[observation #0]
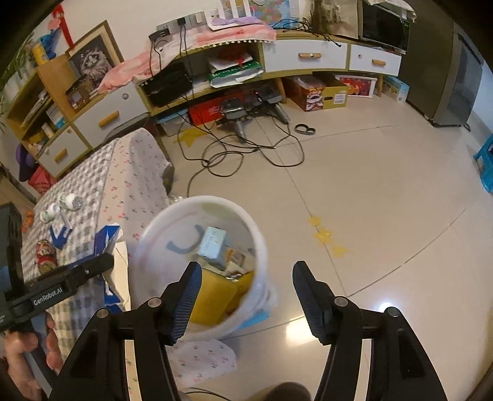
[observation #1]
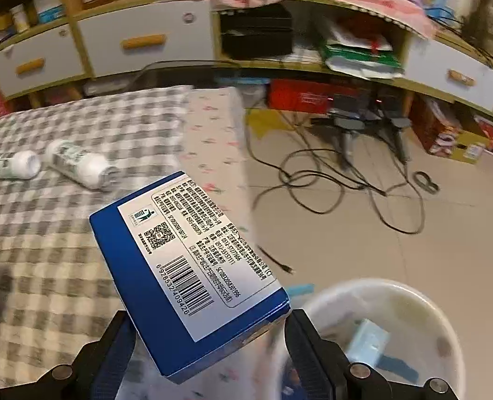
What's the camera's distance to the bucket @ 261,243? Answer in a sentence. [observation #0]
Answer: Judging by eye, the bucket @ 261,243 is 20.3 cm from the camera.
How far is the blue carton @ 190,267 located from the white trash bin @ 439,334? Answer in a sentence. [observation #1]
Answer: The 3D distance between the blue carton @ 190,267 and the white trash bin @ 439,334 comes to 24.5 cm.
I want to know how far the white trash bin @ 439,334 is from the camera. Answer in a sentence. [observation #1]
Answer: The white trash bin @ 439,334 sits 20.4 cm from the camera.
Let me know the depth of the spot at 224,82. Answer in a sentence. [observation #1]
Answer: Judging by eye, the spot at 224,82 is 82.3 cm from the camera.
